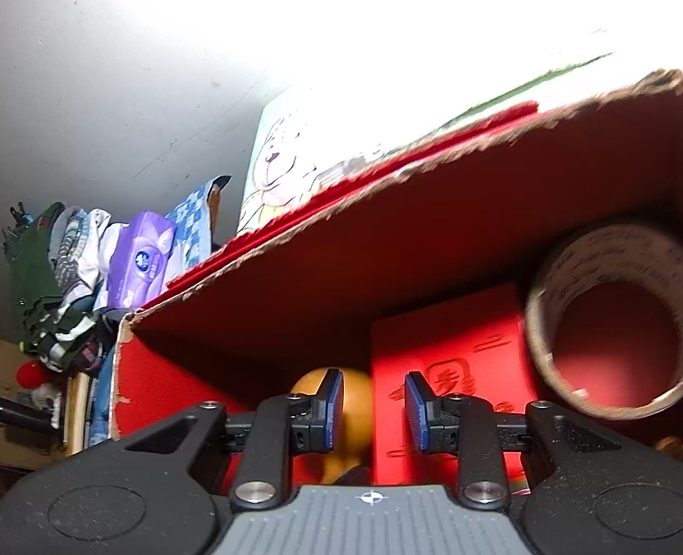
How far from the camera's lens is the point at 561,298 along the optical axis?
0.17m

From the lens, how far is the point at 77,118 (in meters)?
0.49

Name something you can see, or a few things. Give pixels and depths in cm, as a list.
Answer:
- tape roll (618, 325): 16.2 cm

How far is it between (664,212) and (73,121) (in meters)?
0.74

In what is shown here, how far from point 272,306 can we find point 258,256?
46mm

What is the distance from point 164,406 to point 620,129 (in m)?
0.26

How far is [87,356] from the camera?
0.56m

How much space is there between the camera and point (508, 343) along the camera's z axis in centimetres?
15.6

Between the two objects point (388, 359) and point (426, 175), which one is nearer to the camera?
point (426, 175)

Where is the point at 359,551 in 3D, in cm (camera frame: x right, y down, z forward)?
(0.2, 3.7, 4.3)

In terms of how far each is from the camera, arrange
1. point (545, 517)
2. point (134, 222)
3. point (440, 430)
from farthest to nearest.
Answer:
point (134, 222) → point (440, 430) → point (545, 517)

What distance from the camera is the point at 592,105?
8.8cm

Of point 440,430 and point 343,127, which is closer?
point 440,430

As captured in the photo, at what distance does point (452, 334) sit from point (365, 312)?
4.9 centimetres

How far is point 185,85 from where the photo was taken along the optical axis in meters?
0.48

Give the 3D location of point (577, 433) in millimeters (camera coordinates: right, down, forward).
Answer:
(50, 34, 68)

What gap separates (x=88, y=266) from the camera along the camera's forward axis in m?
0.53

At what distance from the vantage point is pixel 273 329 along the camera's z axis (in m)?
0.22
